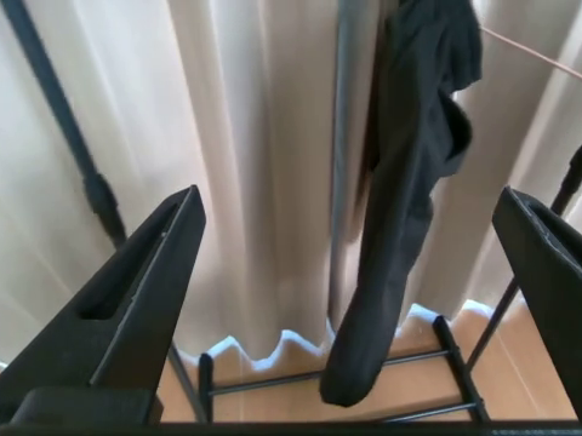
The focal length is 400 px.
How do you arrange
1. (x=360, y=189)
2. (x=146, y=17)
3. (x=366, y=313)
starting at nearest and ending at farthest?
(x=366, y=313) → (x=146, y=17) → (x=360, y=189)

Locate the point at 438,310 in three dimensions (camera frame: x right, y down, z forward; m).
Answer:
(0.490, 0.308, 1.283)

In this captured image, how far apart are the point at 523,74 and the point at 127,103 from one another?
706mm

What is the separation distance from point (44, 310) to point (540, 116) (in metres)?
1.259

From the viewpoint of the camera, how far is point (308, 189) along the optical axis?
0.836m

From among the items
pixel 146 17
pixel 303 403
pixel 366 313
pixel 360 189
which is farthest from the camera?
pixel 303 403

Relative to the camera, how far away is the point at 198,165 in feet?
2.575

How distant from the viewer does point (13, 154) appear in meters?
0.730

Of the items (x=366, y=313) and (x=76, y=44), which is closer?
(x=366, y=313)

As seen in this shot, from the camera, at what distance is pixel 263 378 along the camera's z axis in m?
1.223

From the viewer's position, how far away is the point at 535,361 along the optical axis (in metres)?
1.191

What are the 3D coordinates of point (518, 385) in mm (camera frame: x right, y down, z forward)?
(687, 508, 1139)

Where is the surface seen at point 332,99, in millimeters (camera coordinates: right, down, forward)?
(75, -209, 697)

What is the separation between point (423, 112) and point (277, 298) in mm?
894

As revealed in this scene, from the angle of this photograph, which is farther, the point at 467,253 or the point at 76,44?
the point at 467,253

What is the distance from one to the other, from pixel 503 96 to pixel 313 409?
95.8cm

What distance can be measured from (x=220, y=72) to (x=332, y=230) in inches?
17.47

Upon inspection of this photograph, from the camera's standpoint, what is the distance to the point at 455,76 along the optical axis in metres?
0.381

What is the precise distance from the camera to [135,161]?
0.731 m

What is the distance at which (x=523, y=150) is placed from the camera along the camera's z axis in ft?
2.614

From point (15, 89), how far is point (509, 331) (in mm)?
1443

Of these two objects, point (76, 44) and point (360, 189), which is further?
point (360, 189)

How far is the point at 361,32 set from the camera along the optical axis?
616 millimetres
